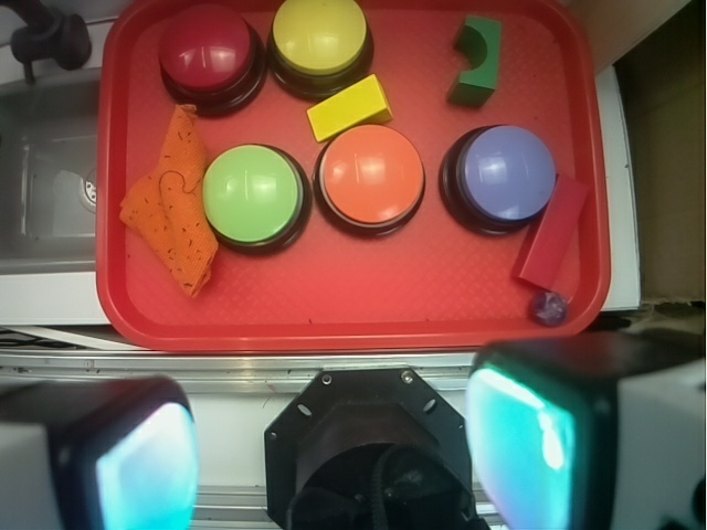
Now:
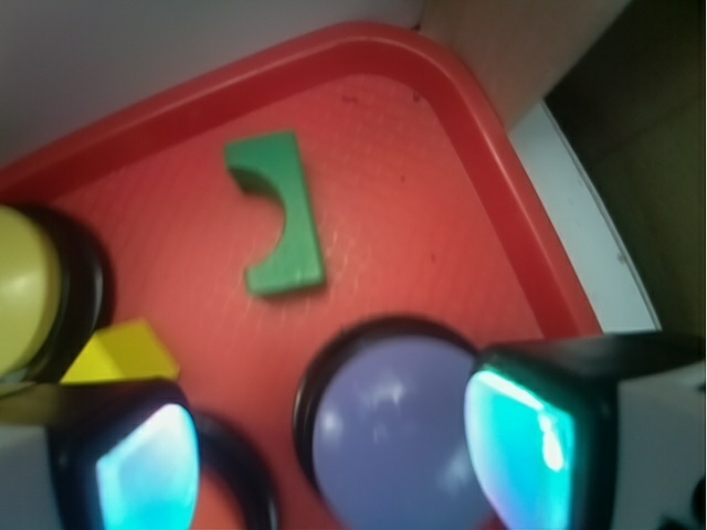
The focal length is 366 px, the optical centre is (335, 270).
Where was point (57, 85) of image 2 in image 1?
out of view
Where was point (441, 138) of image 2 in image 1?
[559, 66]
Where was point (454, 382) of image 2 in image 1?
[536, 152]
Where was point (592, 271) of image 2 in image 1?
[609, 163]
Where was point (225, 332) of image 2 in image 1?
[423, 108]
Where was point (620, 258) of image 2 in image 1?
[625, 165]
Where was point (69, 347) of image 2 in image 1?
[352, 77]
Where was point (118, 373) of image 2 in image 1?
[383, 94]
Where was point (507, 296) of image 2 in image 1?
[564, 151]
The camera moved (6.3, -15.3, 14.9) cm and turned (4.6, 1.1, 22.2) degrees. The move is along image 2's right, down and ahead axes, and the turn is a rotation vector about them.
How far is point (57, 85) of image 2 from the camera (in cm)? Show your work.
In image 1: out of view, so can't triangulate
Depth ≈ 13.9 cm
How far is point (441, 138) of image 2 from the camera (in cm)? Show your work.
In image 1: (559, 66)
Lens distortion: too large to triangulate
Depth ≈ 17.3 cm
